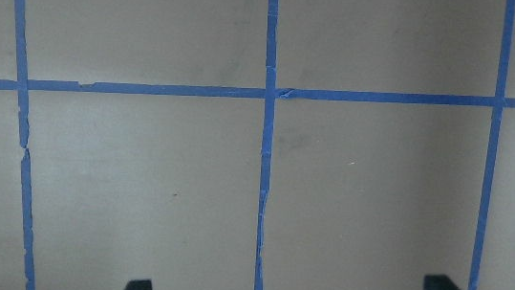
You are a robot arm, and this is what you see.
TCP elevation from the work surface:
11.7 inches.
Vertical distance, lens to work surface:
17.6 inches.
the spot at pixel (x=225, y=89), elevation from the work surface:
0.0 inches.
